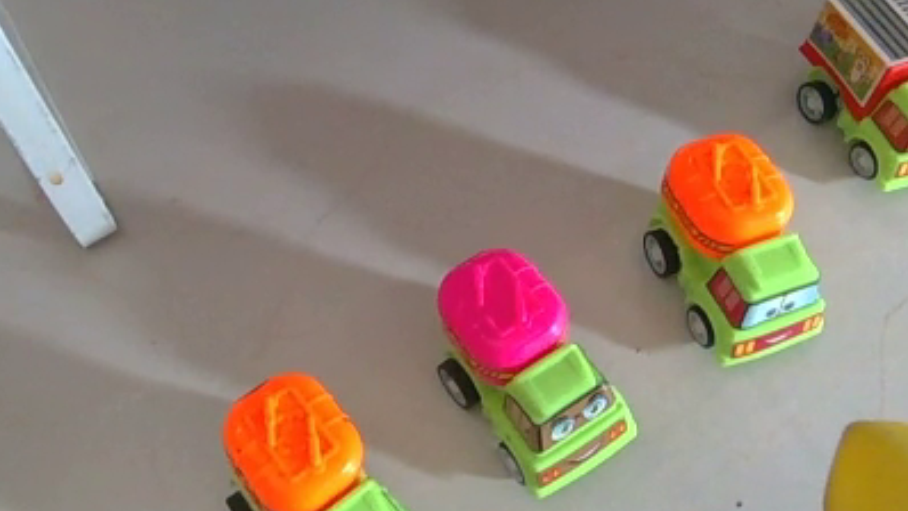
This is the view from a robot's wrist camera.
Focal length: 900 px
Prompt: If the orange-topped car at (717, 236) is the target, which direction of camera turn would worsen the aim, right or left?
Response: left

Prompt: Poking the orange-topped car so it moves away from the image's vertical centre line: left or right side?
Response: left

